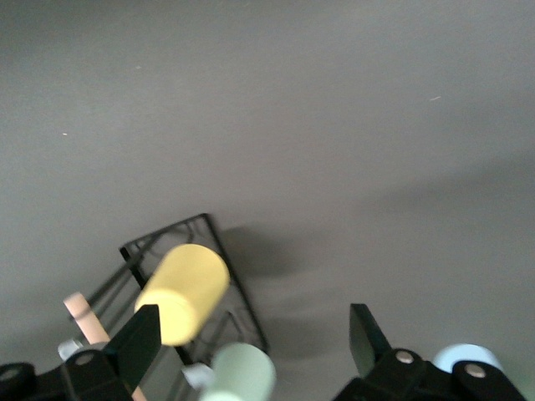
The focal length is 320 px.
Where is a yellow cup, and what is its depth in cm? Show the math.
Position in the image: (190, 280)
Opposite edges: (153, 275), (210, 312)
Size in pixels = sqrt((210 - 153)**2 + (312 - 275)**2) = 68 px
Actual size ~ 6.8 cm
Distance = focal length * actual size / size in pixels = 320 * 6.8 / 68 = 32.0 cm
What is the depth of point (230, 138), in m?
0.388
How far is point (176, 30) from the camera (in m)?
0.357
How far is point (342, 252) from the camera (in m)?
0.420
